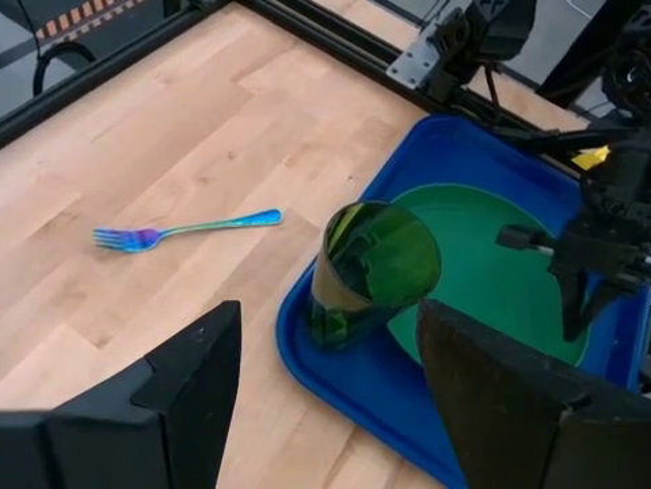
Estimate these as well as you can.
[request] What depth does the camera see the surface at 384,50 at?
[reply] about 68.7 centimeters
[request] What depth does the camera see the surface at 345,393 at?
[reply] about 42.4 centimeters
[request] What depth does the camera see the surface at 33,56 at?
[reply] about 161.9 centimeters
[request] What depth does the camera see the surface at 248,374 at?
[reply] about 41.1 centimeters
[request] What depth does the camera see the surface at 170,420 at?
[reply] about 5.9 centimeters
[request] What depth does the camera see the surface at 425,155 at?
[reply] about 61.5 centimeters
